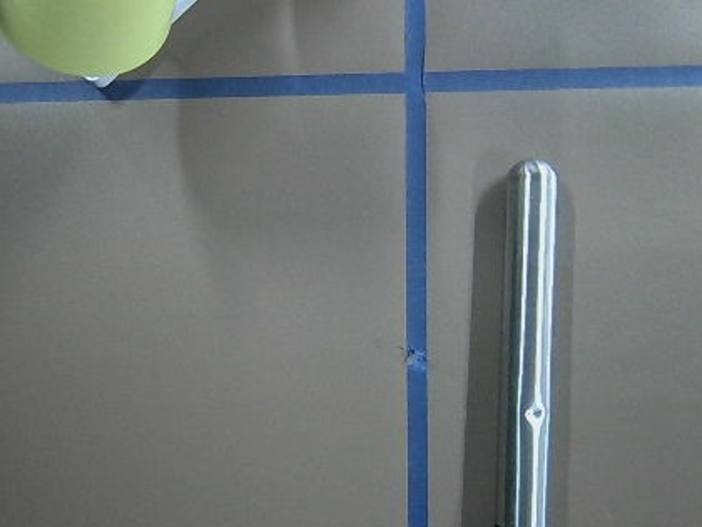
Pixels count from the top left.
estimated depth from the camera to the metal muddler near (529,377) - 14 inches
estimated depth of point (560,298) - 15 inches
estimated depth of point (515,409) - 14 inches
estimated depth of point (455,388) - 15 inches
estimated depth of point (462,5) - 15 inches
